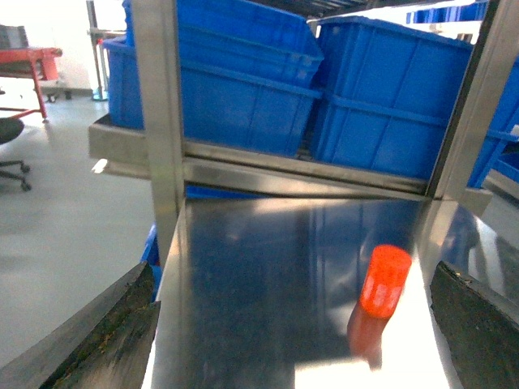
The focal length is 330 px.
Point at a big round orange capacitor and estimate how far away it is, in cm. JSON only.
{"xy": [390, 265], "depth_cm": 38.8}
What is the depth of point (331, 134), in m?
0.743
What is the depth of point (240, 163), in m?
0.719
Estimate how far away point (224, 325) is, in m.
0.397
